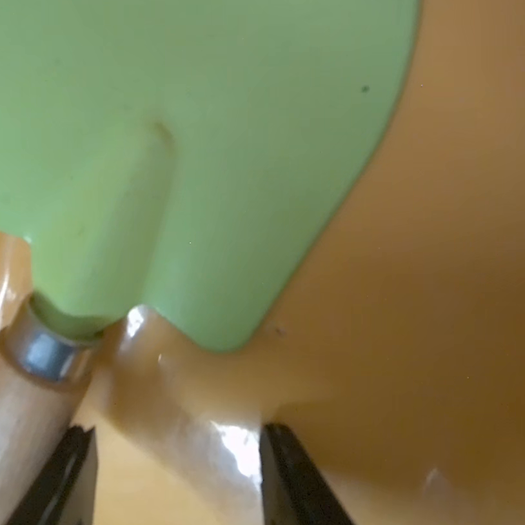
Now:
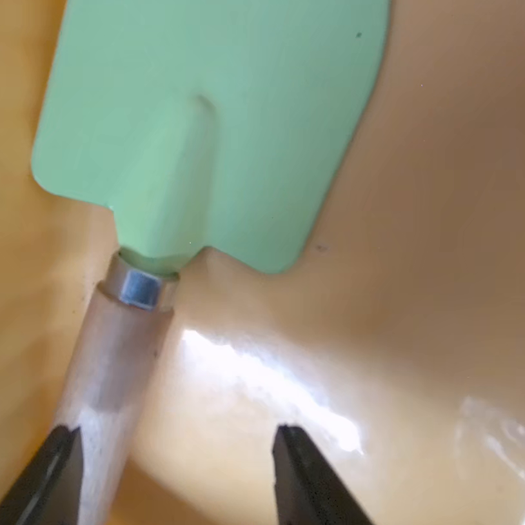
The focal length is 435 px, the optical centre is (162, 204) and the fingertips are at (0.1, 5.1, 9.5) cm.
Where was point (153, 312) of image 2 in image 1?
[62, 384]
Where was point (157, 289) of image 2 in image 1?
[70, 356]
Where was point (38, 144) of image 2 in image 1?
out of view
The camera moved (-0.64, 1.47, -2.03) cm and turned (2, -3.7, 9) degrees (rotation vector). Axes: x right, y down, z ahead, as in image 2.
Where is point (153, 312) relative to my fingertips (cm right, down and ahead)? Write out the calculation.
Same point in image 1: (62, 384)
Lens distortion: small
Corrected for the turn = (62, 384) rotated by (-2, 3.7, -9) degrees = (120, 411)
Shift in y = 411 - 312 = 99 px
Pixels from centre = 411 - 204 = 207 px
Depth = (focal length · move down - pixels from centre · move ahead) / shift = (435 · 1.47 - 207 · (-2.03)) / 99 = (639.45 - (-420.21)) / 99 = 1059.66 / 99 = 10.7 cm
Right of the camera ≈ -0.2 cm
Down from the camera ≈ 2.5 cm
Offset = (right, down, depth) - fingertips = (-0.2, 2.5, 10.7) - (0.1, 5.1, 9.5) = (-0.3, -2.6, 1.2) cm
Between the fingers? no
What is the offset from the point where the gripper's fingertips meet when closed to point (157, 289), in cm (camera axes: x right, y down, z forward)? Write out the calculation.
Same point in image 1: (70, 356)
Lens distortion: small
Corrected for the turn = (70, 356) rotated by (-2, 3.7, -9) degrees = (124, 382)
Shift in y = 382 - 289 = 93 px
Pixels from centre = 382 - 204 = 178 px
Depth = (focal length · move down - pixels from centre · move ahead) / shift = (435 · 1.47 - 178 · (-2.03)) / 93 = (639.45 - (-361.34)) / 93 = 1000.79 / 93 = 10.8 cm
Right of the camera = (x - centre x) · depth / focal length = (157 - 162) · 10.8 / 435 = -0.1 cm
Down from the camera = (y - centre y) · depth / focal length = (289 - 204) · 10.8 / 435 = 2.1 cm
Offset = (right, down, depth) - fingertips = (-0.1, 2.1, 10.8) - (0.1, 5.1, 9.5) = (-0.2, -3.0, 1.3) cm
Between the fingers? no
